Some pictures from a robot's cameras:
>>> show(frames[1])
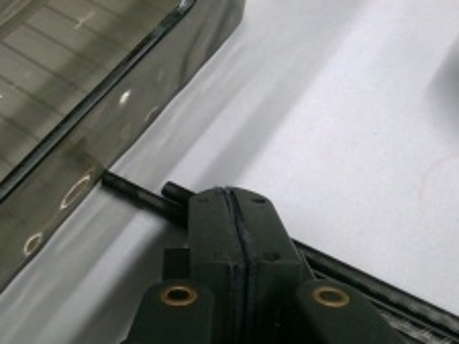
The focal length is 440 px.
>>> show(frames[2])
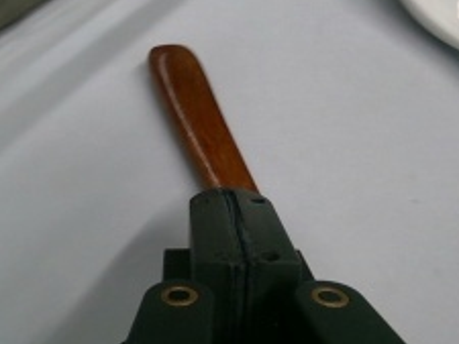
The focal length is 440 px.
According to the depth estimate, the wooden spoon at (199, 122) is 123 mm from the camera.
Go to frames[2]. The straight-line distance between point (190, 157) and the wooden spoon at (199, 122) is 10 mm.
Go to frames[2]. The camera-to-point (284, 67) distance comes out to 156 mm.
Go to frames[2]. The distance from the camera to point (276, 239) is 82 mm.
